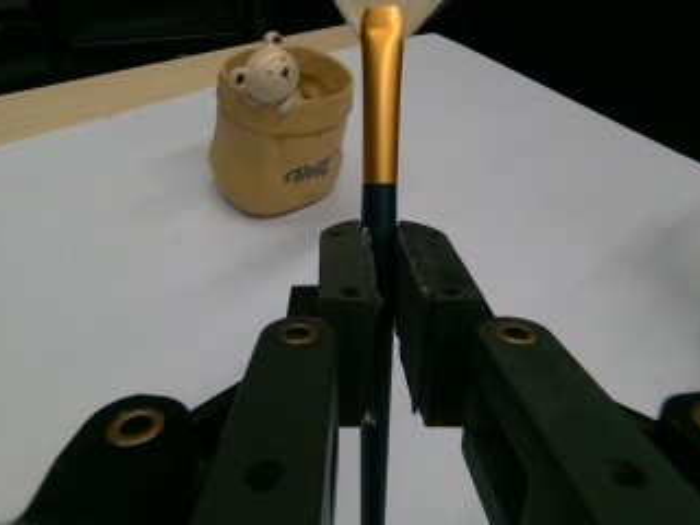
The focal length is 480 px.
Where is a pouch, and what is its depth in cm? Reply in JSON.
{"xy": [281, 136], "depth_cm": 25.6}
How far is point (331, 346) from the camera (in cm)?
6.9
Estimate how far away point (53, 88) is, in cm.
39.9
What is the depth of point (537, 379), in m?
0.061
